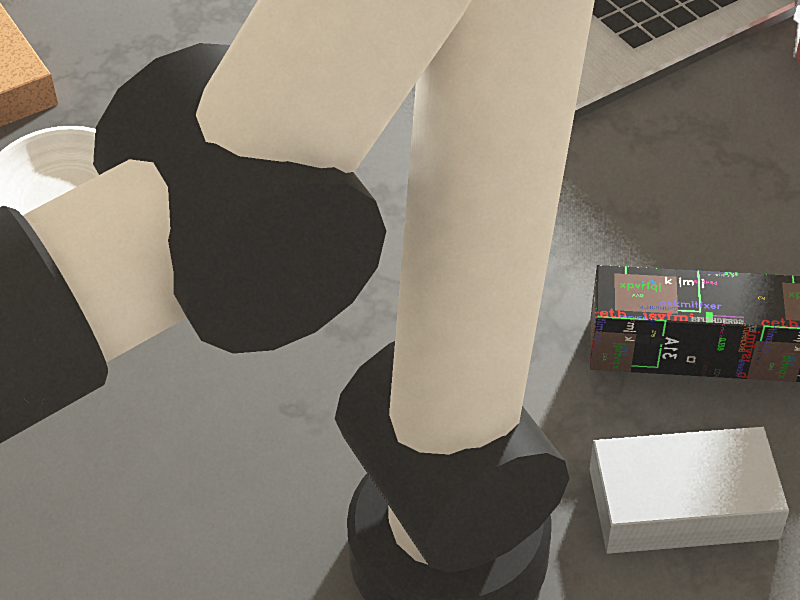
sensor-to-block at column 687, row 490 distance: 763 mm
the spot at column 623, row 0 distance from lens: 1041 mm
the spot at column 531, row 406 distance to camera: 833 mm
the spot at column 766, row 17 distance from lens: 1030 mm
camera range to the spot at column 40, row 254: 494 mm
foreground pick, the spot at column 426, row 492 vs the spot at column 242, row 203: The spot at column 242, row 203
